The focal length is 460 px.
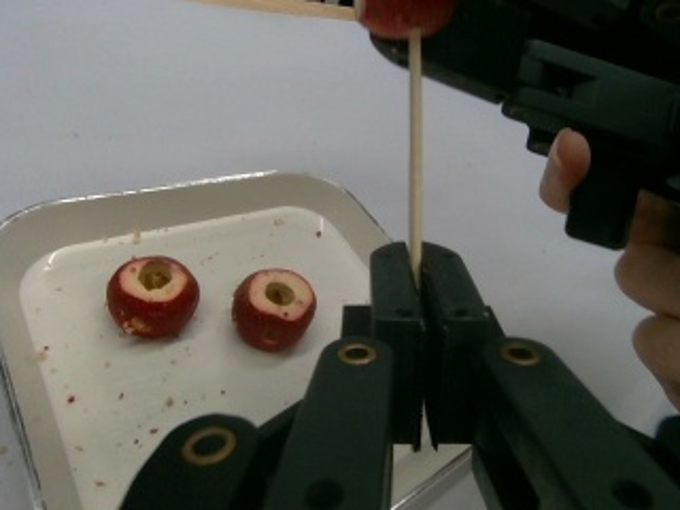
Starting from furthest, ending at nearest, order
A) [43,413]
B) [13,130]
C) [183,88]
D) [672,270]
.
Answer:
1. [183,88]
2. [13,130]
3. [43,413]
4. [672,270]

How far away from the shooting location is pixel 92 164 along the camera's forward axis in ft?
0.719

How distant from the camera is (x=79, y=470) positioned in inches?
5.16

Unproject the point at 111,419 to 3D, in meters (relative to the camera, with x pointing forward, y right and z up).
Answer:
(0.142, -0.069, -0.050)

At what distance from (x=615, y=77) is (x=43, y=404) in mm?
189

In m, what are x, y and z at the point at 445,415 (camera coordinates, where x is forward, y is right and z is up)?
(0.075, 0.017, -0.026)

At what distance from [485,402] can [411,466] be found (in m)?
0.105

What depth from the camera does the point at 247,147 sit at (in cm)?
26.7

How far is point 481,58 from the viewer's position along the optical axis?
11.3 centimetres

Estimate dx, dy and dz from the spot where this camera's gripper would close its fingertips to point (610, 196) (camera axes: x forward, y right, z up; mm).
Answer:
(9, 58, 23)

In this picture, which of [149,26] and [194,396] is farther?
[149,26]

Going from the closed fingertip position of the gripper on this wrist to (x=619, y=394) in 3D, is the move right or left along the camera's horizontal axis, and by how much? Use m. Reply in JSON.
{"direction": "right", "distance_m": 0.122}

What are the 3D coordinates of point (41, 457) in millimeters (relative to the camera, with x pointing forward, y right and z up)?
(121, -76, -52)

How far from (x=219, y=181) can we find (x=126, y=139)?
6.9 centimetres

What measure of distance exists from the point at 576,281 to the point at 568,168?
181 millimetres

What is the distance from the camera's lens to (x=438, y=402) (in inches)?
2.93

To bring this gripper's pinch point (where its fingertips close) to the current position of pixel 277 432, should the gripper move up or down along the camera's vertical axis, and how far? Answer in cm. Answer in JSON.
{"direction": "down", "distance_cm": 1.7}

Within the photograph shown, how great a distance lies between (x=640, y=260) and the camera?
0.120m

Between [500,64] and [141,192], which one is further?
[141,192]

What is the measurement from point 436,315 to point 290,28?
402 mm

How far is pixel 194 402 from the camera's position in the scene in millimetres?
153

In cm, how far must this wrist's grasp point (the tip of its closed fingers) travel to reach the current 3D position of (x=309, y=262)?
10.5

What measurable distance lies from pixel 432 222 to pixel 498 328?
0.660 feet

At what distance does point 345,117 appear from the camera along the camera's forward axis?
0.330 m

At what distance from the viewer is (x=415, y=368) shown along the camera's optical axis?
0.076m

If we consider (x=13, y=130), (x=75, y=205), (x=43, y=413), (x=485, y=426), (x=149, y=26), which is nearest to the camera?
(x=485, y=426)
